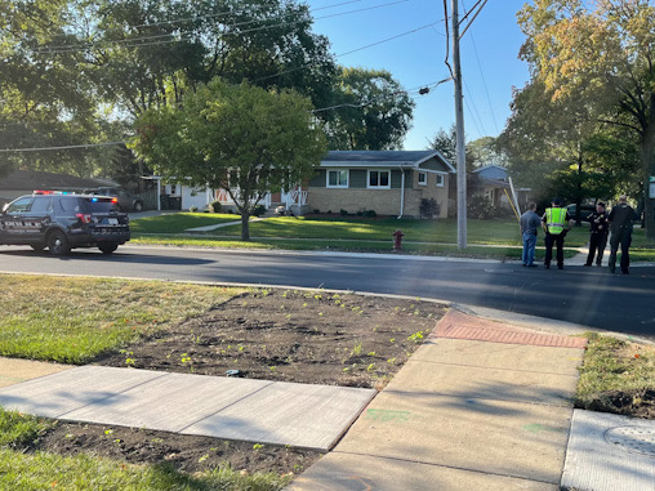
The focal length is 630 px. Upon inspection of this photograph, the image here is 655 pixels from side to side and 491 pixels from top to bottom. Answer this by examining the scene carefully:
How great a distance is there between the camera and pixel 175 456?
165 inches

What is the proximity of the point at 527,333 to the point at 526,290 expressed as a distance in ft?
12.6

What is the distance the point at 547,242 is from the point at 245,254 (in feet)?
28.9

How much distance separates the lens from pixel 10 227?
18.3 m

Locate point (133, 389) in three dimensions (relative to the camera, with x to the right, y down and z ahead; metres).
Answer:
(-1.67, 1.25, 5.60)

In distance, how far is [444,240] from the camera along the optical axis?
2424 centimetres

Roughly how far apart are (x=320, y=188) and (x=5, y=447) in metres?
34.6

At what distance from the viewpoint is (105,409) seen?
509 centimetres

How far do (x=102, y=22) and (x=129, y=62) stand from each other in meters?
3.21

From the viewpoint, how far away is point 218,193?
41422 millimetres

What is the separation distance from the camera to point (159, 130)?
2593cm

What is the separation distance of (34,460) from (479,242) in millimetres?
21068

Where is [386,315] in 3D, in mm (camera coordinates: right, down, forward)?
(827, 978, 8863)

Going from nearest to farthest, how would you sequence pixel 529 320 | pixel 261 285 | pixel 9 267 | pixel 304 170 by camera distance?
pixel 529 320, pixel 261 285, pixel 9 267, pixel 304 170

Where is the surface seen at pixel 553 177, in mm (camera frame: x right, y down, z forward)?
(14882, -4498, 40800)

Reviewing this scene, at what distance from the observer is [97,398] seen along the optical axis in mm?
5362

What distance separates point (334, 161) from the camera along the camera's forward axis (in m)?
37.7

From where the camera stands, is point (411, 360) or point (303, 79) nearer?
point (411, 360)

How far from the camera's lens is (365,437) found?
14.6 ft

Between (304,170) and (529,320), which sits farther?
(304,170)

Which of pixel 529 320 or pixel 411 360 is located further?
pixel 529 320

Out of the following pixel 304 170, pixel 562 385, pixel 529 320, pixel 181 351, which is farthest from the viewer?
pixel 304 170

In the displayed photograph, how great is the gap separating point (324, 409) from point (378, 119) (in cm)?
6568
